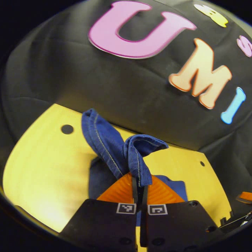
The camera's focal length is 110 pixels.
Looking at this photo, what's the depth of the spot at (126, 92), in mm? 394 mm
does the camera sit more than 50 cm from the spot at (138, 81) No
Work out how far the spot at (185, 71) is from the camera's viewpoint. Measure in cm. 31 cm
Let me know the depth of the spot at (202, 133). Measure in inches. 20 in
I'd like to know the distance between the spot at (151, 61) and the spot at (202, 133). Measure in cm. 50 cm
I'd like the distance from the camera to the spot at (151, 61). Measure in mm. 300 mm
